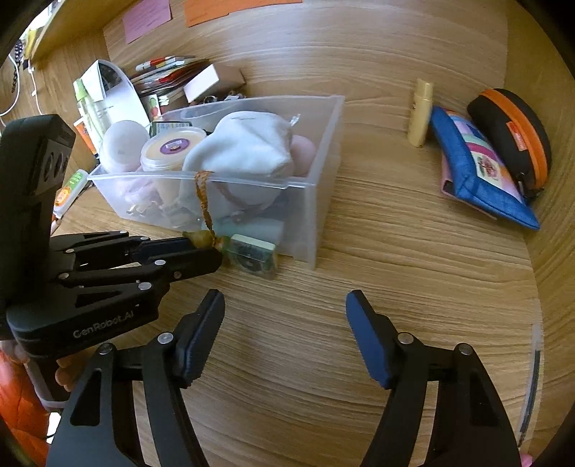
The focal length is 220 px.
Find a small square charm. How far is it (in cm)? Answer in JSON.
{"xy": [253, 257], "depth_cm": 14.9}
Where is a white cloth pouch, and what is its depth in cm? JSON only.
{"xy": [244, 151], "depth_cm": 10.5}
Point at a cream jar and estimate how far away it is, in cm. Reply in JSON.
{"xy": [173, 147], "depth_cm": 17.2}
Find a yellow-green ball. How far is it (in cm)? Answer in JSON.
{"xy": [199, 239], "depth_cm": 15.4}
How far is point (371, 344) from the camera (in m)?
0.075
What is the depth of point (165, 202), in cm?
16.2
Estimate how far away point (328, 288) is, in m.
0.151
